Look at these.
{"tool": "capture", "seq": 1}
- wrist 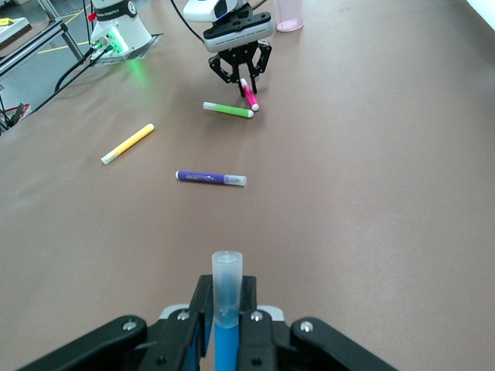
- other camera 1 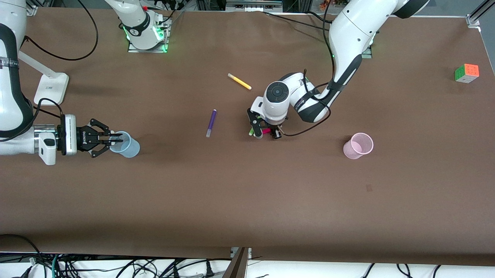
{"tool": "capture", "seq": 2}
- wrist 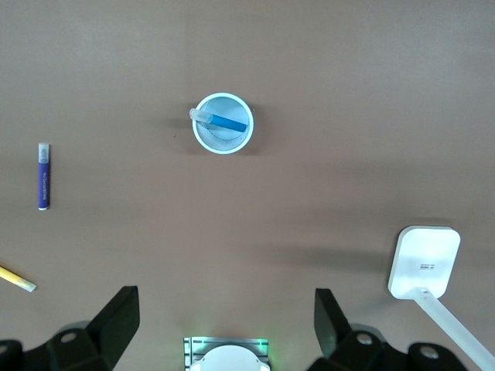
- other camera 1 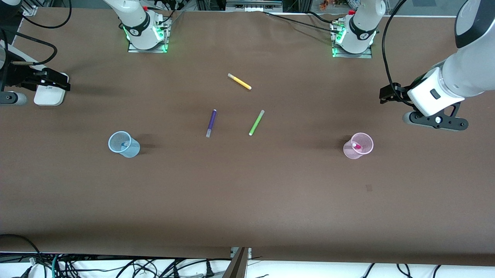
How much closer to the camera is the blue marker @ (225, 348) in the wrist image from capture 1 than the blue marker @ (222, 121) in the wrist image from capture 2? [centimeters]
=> 31.6 cm
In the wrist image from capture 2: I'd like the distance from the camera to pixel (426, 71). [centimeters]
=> 51.0 cm
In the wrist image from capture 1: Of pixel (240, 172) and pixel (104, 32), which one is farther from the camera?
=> Pixel (104, 32)
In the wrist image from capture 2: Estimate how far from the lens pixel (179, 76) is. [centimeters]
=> 51.2 cm
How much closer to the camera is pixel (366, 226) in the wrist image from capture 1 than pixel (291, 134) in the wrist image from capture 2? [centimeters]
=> 15.4 cm
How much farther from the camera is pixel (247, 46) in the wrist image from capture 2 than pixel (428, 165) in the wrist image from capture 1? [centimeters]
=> 6.6 cm
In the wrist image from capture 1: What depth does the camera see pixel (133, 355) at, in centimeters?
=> 10.5 cm
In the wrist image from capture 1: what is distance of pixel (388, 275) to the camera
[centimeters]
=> 34.0 cm
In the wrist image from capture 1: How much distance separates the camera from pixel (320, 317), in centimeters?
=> 32.7 cm
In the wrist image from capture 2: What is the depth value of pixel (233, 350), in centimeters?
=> 67.2 cm
